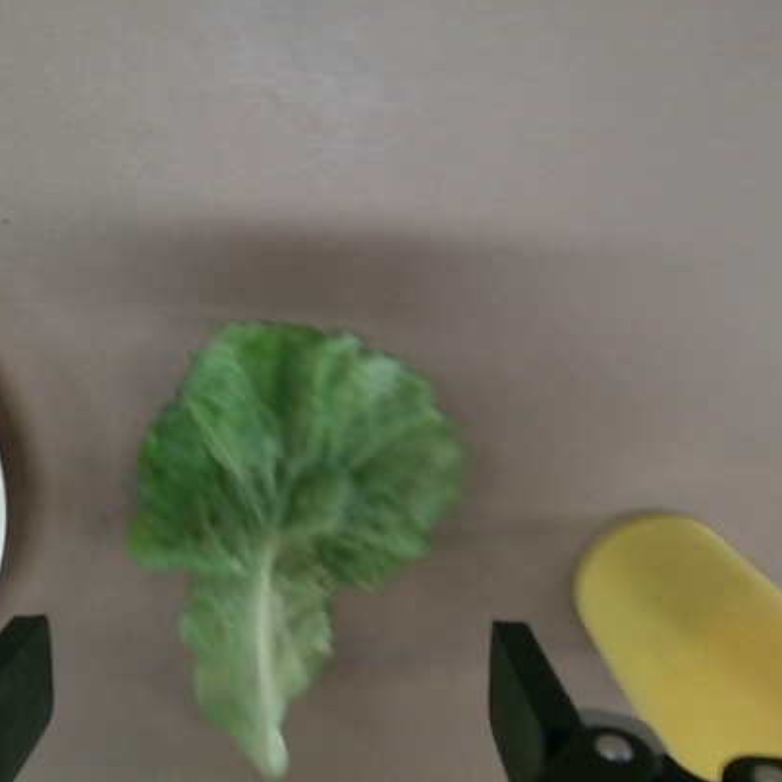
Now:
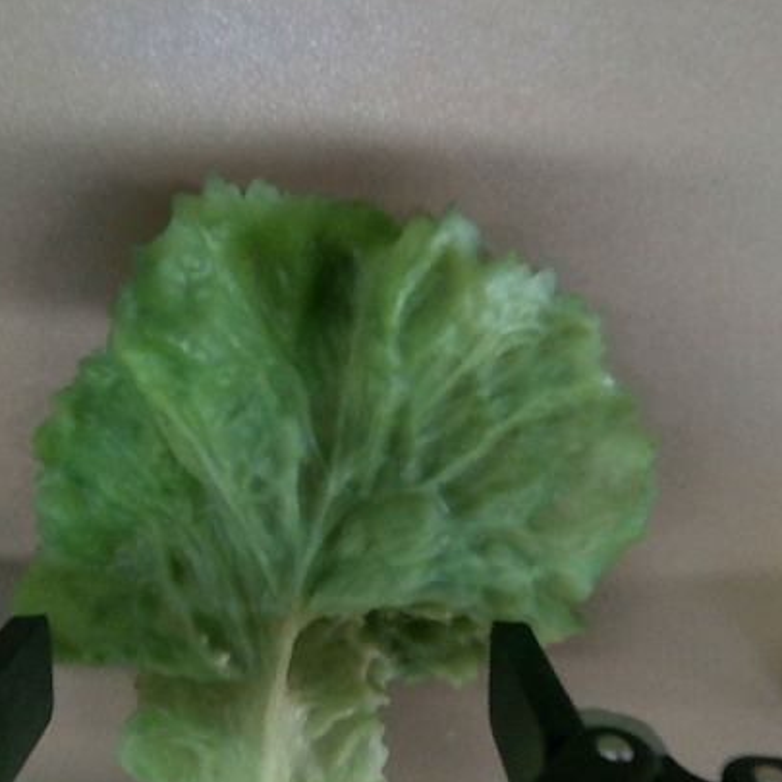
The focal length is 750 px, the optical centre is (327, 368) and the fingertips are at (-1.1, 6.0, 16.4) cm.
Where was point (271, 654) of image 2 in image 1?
[262, 562]
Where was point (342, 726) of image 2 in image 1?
[303, 612]
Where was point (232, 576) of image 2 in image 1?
[241, 519]
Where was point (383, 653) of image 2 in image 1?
[325, 569]
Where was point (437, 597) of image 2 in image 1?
[349, 529]
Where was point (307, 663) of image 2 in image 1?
[282, 569]
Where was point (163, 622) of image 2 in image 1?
[204, 546]
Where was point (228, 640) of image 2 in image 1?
[239, 553]
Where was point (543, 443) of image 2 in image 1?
[403, 446]
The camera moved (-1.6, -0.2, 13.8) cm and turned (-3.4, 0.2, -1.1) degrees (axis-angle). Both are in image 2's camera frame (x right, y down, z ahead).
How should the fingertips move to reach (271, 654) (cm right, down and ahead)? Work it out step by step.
Match in image 1: (262, 562)
Lens distortion: small
Without the rotation = (262, 562) rotated by (3.4, -0.2, 1.1) degrees = (257, 514)
Shift in y = 514 - 654 = -140 px
Pixels from centre = 514 - 368 = 146 px
Depth = (focal length * move down - pixels from centre * move ahead) / shift = (750 * (-0.2) - 146 * 13.8) / (-140) = (-150 - 2014.8) / (-140) = -2164.8 / (-140) = 15.5 cm
Right of the camera = (x - centre x) * depth / focal length = (271 - 327) * 15.5 / 750 = -1.2 cm
Down from the camera = (y - centre y) * depth / focal length = (654 - 368) * 15.5 / 750 = 5.9 cm
Offset = (right, down, depth) - fingertips = (-1.2, 5.9, 15.5) - (-1.1, 6.0, 16.4) = (-0.1, -0.1, -0.9) cm
If I closed now, would that point be between the fingertips? yes
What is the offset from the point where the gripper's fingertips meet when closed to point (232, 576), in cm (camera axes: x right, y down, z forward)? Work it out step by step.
Match in image 1: (241, 519)
Lens distortion: small
Without the rotation = (241, 519) rotated by (3.4, -0.2, 1.1) degrees = (237, 472)
Shift in y = 472 - 576 = -104 px
Pixels from centre = 472 - 368 = 104 px
Depth = (focal length * move down - pixels from centre * move ahead) / shift = (750 * (-0.2) - 104 * 13.8) / (-104) = (-150 - 1435.2) / (-104) = -1585.2 / (-104) = 15.2 cm
Right of the camera = (x - centre x) * depth / focal length = (232 - 327) * 15.2 / 750 = -1.9 cm
Down from the camera = (y - centre y) * depth / focal length = (576 - 368) * 15.2 / 750 = 4.2 cm
Offset = (right, down, depth) - fingertips = (-1.9, 4.2, 15.2) - (-1.1, 6.0, 16.4) = (-0.8, -1.8, -1.2) cm
If I closed now, would that point be between the fingertips? no
